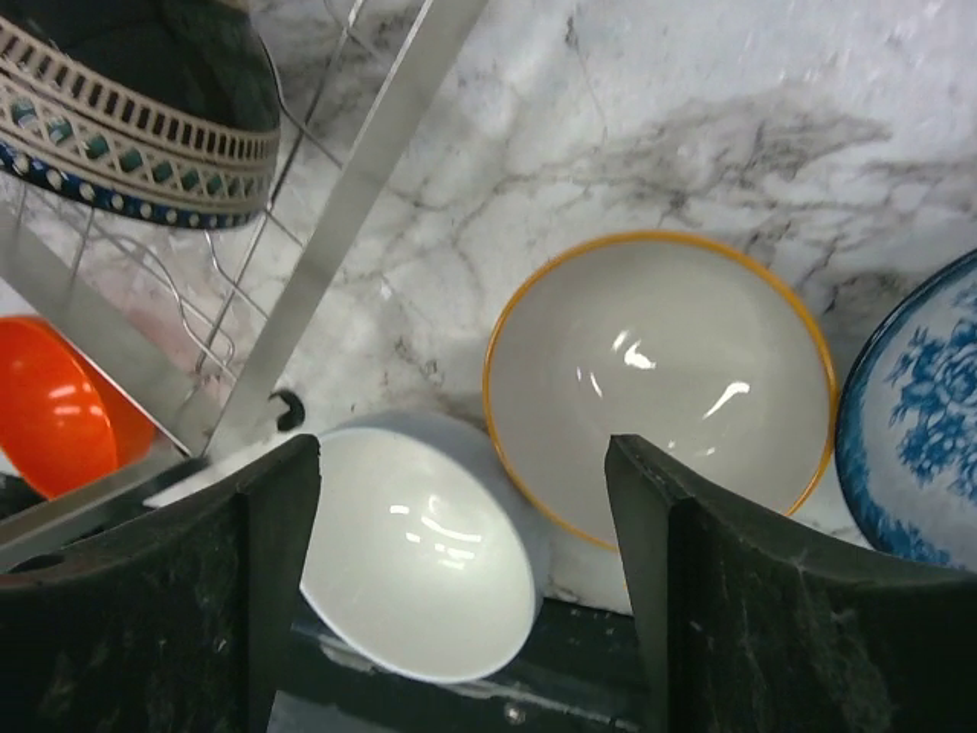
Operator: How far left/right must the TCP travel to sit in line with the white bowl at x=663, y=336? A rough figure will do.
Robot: Right: 7 centimetres
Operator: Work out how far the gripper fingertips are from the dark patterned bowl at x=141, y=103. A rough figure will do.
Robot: 13 centimetres
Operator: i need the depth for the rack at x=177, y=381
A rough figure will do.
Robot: 28 centimetres
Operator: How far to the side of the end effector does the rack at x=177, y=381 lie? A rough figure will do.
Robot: Left: 14 centimetres
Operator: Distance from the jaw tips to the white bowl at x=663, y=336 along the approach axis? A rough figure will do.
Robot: 7 centimetres
